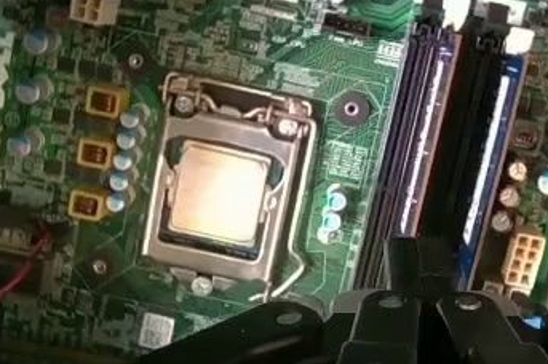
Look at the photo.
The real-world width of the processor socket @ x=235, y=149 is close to 0.05 meters.
